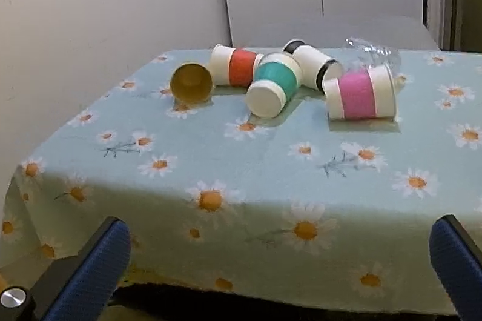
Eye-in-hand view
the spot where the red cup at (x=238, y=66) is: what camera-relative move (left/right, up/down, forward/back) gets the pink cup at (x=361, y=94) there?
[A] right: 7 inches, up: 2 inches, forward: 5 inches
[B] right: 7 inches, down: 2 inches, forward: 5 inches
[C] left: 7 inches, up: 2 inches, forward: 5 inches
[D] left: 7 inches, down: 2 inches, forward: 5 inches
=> C
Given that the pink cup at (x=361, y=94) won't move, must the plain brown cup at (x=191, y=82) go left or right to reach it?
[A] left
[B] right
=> B
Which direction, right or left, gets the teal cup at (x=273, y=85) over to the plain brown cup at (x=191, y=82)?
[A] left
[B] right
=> A
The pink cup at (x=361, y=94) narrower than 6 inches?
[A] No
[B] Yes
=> B
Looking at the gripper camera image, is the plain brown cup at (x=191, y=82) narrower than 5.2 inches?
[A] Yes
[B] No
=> A
